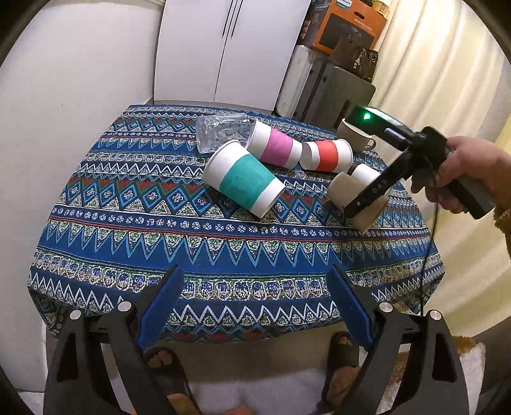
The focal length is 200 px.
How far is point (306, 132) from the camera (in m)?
0.495
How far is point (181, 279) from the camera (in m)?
0.109
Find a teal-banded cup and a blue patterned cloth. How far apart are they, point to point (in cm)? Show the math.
Teal-banded cup: pixel (231, 170), depth: about 23.0 cm
Blue patterned cloth: pixel (135, 211), depth: about 22.3 cm
Offset across the image: about 13.6 cm
Depth offset = 23.0 - 22.3 = 0.7 cm
Distance = sqrt(offset across the image^2 + depth offset^2) = sqrt(13.6^2 + 0.7^2) = 13.6 cm
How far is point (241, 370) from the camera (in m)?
0.448
